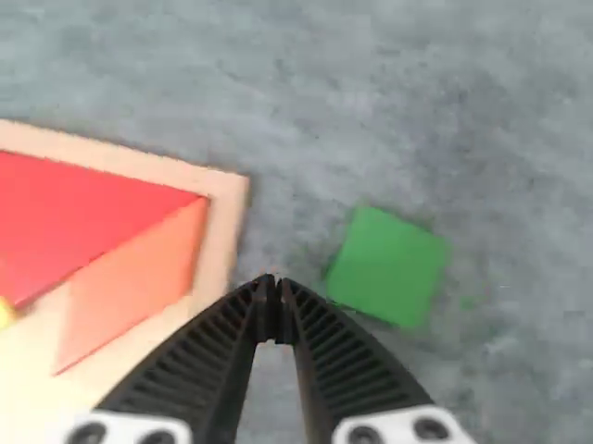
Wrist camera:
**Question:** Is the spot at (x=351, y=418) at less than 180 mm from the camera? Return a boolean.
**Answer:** True

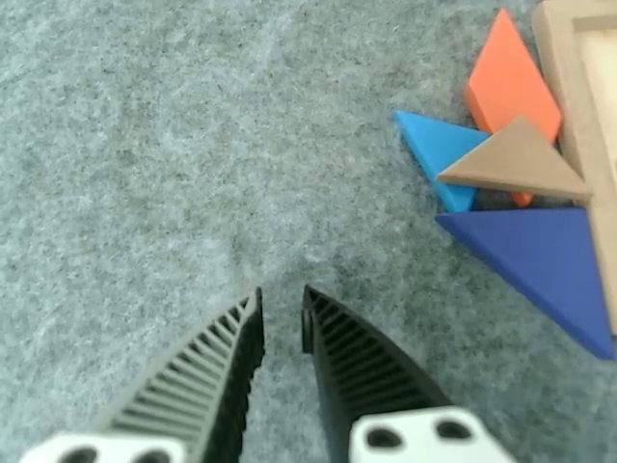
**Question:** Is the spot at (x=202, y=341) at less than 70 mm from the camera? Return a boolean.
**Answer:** False

